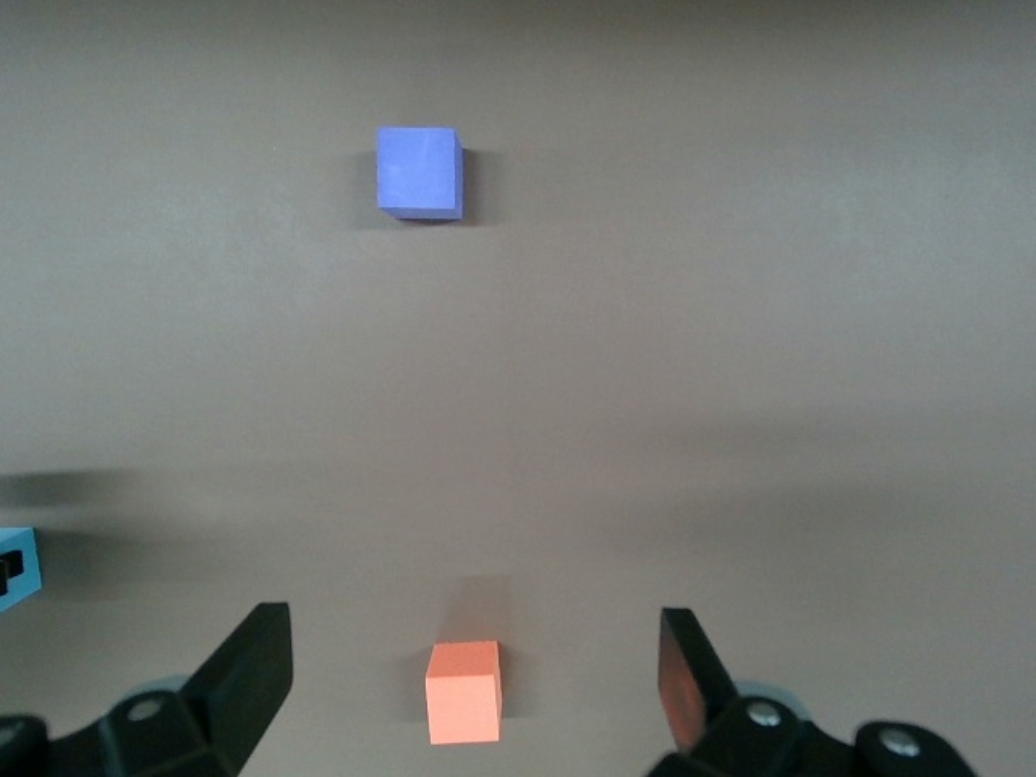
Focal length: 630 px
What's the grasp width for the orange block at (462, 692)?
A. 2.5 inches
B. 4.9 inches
A
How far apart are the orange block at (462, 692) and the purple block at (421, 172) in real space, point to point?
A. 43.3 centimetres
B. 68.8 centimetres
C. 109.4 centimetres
A
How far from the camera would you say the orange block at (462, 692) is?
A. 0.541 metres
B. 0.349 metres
A
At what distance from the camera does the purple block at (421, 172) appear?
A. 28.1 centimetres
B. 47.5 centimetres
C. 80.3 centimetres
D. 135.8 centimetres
B
